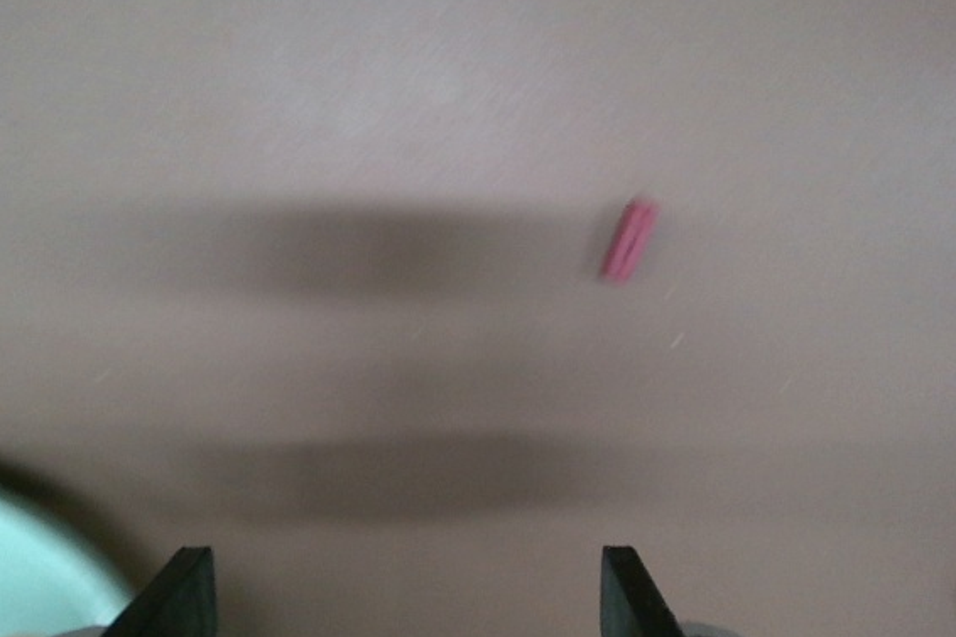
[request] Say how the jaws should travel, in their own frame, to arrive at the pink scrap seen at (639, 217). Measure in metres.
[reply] 0.074 m to the right / 0.089 m up / 0.066 m forward
